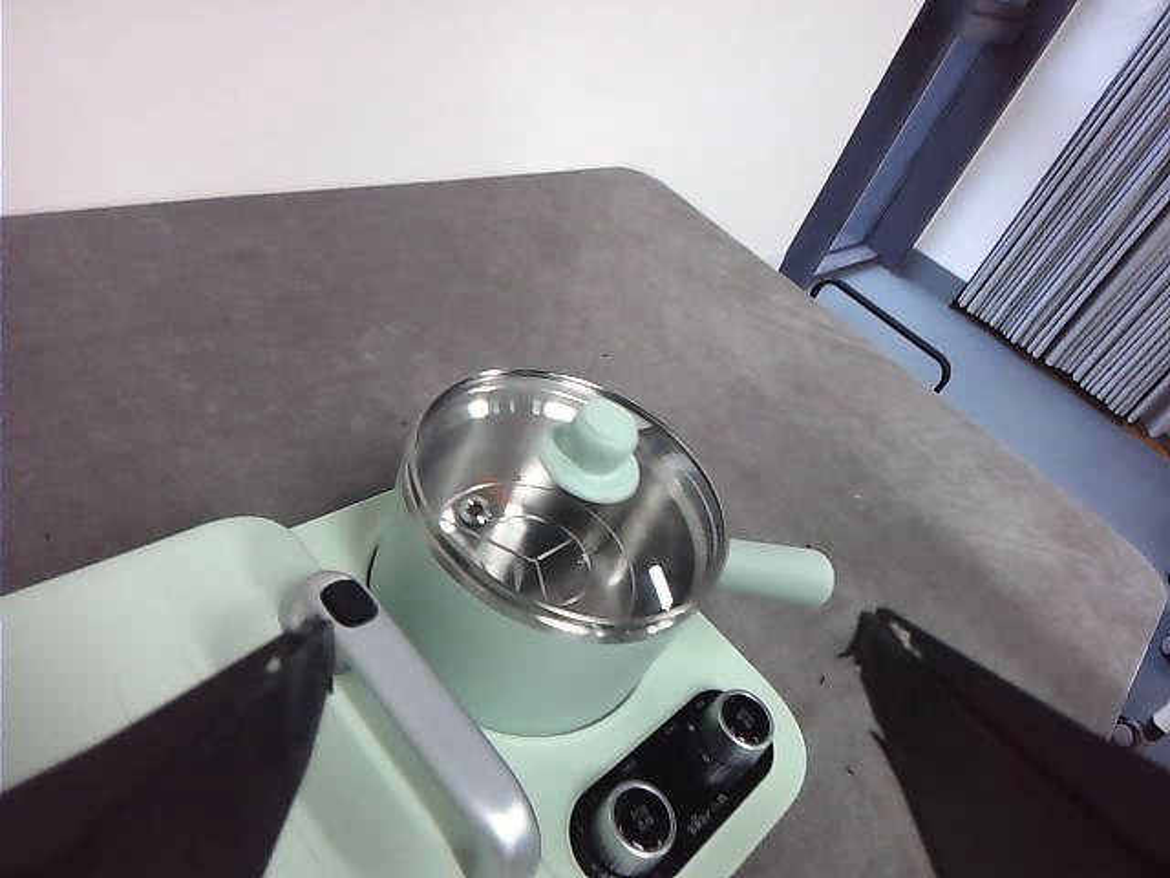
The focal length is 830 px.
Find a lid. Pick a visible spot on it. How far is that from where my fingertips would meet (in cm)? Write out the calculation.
Where the fingertips would meet: at (605, 639), depth ≈ 12.3 cm
Lid: at (542, 456), depth ≈ 36.5 cm
Forward = object depth - fingertip depth = 36.5 - 12.3 = 24.2 cm
Right of the fingertips ≈ -2.6 cm
Down from the fingertips ≈ -2.2 cm
Distance = √(forward² + right² + down²) = √(24.2² + (-2.6)² + (-2.2)²) = 24.4 cm
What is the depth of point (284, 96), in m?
0.684
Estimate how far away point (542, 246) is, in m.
0.851
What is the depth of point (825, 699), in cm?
54.9
